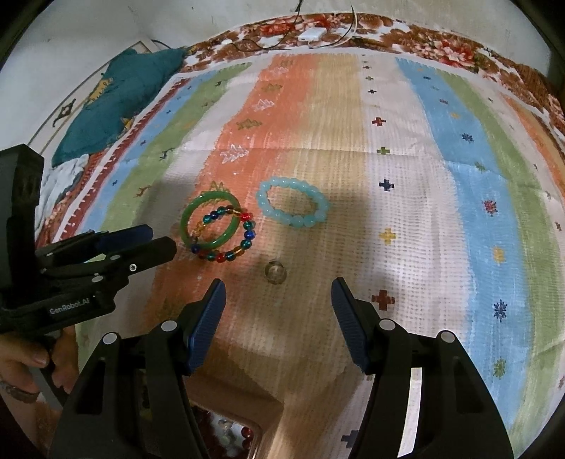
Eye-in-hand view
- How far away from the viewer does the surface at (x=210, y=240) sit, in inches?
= 8.5
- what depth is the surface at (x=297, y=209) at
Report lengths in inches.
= 8.3
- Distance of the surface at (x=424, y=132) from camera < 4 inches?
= Nope.
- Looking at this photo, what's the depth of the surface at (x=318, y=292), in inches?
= 6.7
